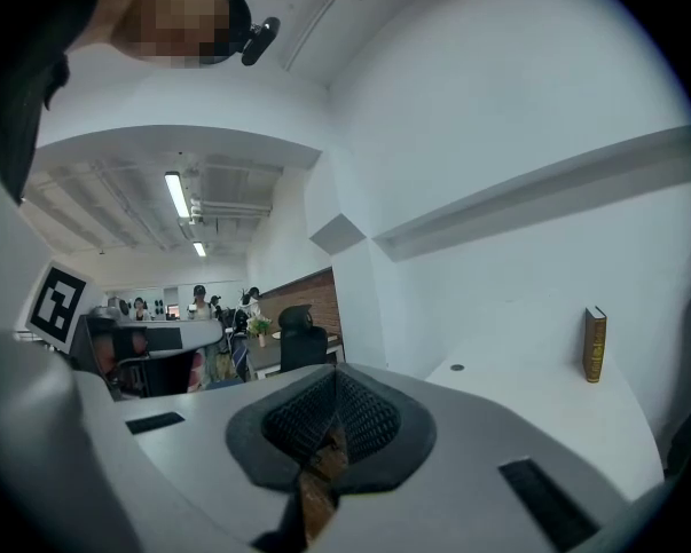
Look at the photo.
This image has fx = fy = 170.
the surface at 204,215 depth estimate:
2361 millimetres
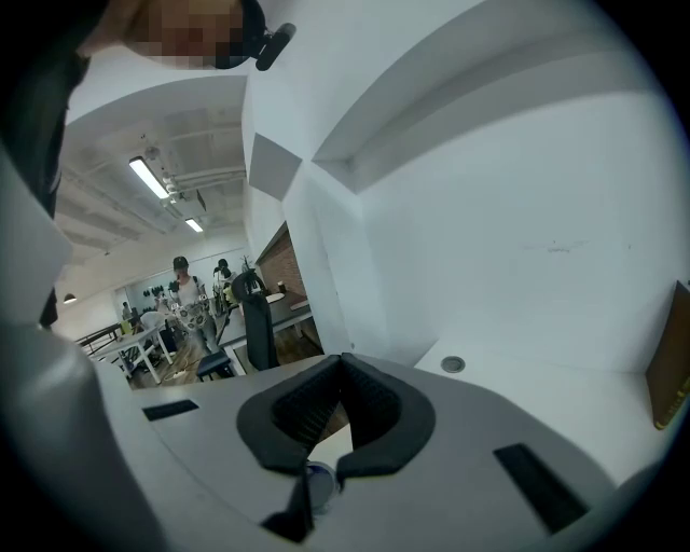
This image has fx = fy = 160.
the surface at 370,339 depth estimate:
656 millimetres
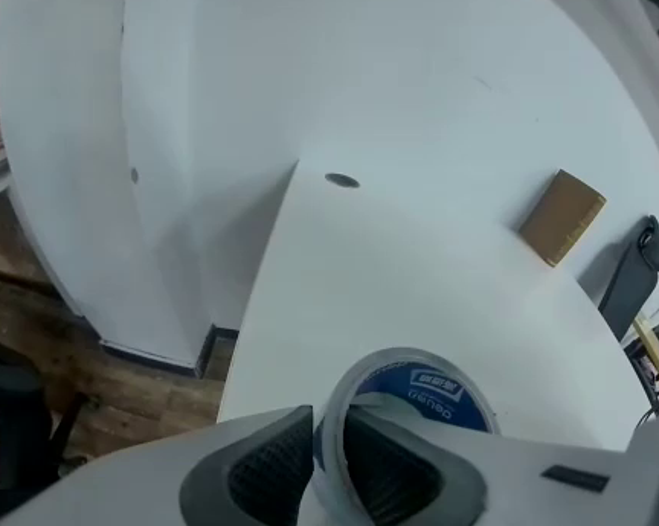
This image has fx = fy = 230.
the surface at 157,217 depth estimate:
404 millimetres
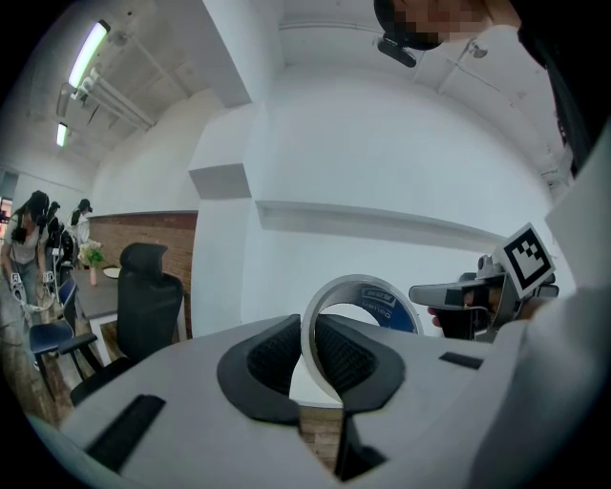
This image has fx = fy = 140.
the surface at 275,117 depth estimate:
849 millimetres
